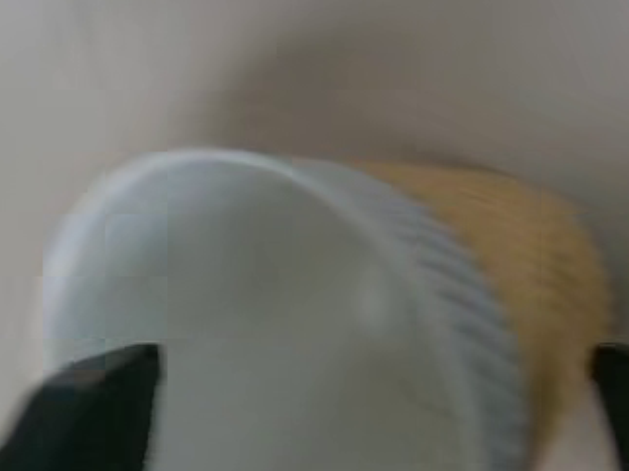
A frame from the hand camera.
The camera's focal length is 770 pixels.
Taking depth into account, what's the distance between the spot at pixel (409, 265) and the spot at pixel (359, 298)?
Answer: 64 mm
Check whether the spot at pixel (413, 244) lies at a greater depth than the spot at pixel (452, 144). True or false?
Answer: False
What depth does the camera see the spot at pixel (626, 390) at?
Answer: 98 mm
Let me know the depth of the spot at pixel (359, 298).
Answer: 155 mm
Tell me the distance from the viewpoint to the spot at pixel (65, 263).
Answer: 115 mm
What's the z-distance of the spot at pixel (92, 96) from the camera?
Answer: 228 mm
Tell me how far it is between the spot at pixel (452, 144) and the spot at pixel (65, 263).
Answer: 87 mm
